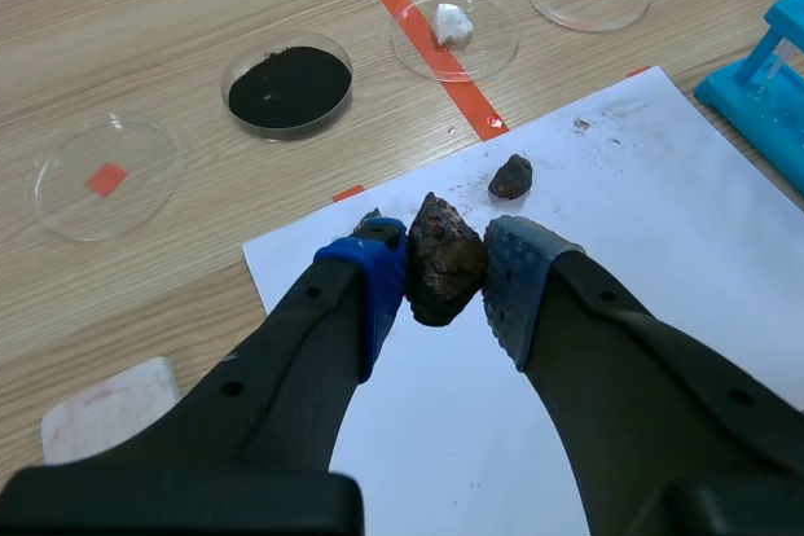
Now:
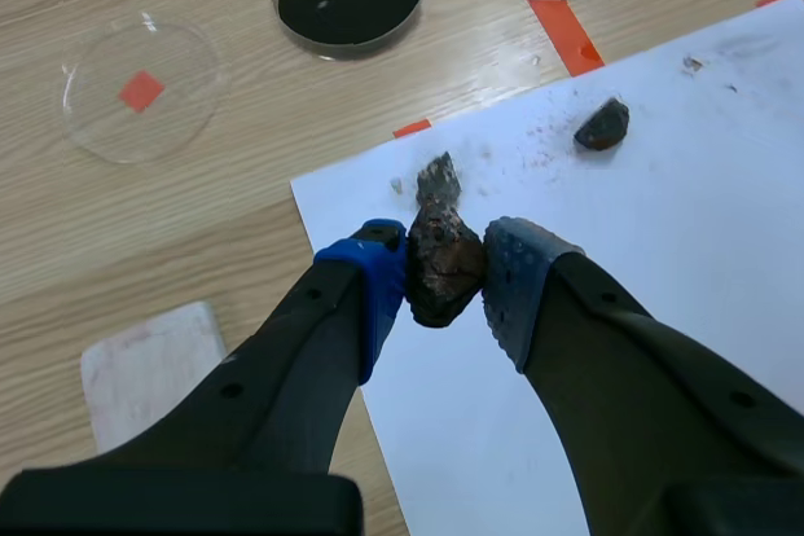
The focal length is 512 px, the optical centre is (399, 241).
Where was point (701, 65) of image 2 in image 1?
[588, 125]
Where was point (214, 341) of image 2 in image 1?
[171, 393]
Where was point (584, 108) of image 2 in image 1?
[494, 165]
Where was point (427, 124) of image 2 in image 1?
[361, 189]
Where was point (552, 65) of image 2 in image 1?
[465, 133]
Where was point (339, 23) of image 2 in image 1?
[282, 112]
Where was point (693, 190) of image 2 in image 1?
[593, 226]
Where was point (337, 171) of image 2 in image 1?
[283, 234]
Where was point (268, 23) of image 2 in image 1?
[220, 115]
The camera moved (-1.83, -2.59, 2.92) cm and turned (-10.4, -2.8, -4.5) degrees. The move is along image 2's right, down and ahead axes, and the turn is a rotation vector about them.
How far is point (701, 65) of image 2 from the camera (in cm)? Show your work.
In image 1: (588, 125)
Lens distortion: small
With the camera's turn undone = (588, 125) rotated by (10.4, 2.8, 4.5) degrees = (642, 36)
Disparity in x = 642 - 701 = -59 px
Pixels from centre = 642 - 399 = 243 px
Depth = (focal length * move right - pixels from centre * move ahead) / disparity = (512 * (-1.83) - 243 * 2.92) / (-59) = (-936.96 - 709.56) / (-59) = -1646.52 / (-59) = 27.9 cm
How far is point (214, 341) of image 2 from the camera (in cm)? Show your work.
In image 1: (171, 393)
Lens distortion: small
With the camera's turn undone = (171, 393) rotated by (10.4, 2.8, 4.5) degrees = (200, 278)
Disparity in y = 278 - 341 = -63 px
Pixels from centre = 278 - 241 = 37 px
Depth = (focal length * move down - pixels from centre * move ahead) / disparity = (512 * (-2.59) - 37 * 2.92) / (-63) = (-1326.08 - 108.04) / (-63) = -1434.12 / (-63) = 22.8 cm
